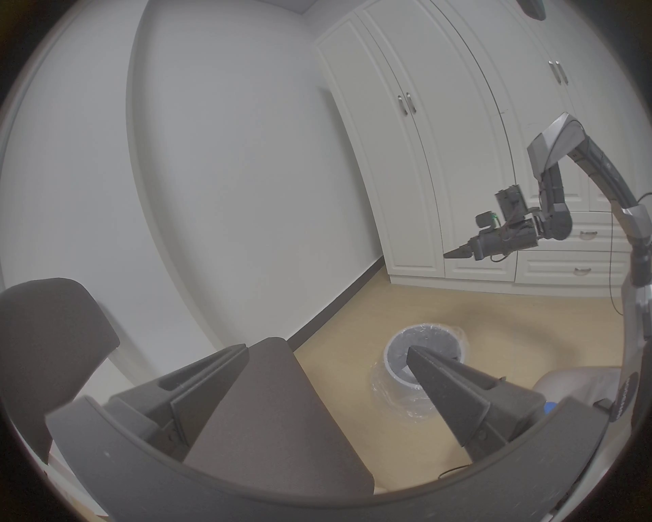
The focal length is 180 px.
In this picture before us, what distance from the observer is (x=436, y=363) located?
6.3cm

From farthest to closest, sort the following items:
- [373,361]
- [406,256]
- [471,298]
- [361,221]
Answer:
1. [361,221]
2. [406,256]
3. [471,298]
4. [373,361]

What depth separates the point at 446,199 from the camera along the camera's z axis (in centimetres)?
74.3

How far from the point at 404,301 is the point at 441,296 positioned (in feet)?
0.752

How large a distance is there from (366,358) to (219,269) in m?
0.765

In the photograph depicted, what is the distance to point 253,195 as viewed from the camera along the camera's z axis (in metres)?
0.766

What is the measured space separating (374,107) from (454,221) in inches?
28.80

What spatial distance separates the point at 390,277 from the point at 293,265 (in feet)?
2.382

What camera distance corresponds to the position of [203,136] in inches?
22.61

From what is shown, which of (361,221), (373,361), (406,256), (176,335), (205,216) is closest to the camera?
(176,335)

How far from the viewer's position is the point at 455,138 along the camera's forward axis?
0.574m

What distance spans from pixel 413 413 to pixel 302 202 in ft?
3.359

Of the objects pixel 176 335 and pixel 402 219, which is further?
pixel 402 219

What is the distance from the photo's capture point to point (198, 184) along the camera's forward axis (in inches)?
23.40

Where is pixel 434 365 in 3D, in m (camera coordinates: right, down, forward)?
(0.048, 0.045, 0.062)

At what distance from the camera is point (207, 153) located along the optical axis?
599mm

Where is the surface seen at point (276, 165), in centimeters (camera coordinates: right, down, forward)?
(-25.9, -50.3, 83.2)

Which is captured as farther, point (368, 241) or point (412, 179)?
point (368, 241)

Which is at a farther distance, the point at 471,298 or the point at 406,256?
the point at 406,256

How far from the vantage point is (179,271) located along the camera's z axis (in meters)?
0.565

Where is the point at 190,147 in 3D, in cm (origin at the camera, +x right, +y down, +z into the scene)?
(-57.4, -48.4, 54.5)

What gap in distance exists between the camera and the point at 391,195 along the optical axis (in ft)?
3.095

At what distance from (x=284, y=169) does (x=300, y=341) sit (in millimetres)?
965
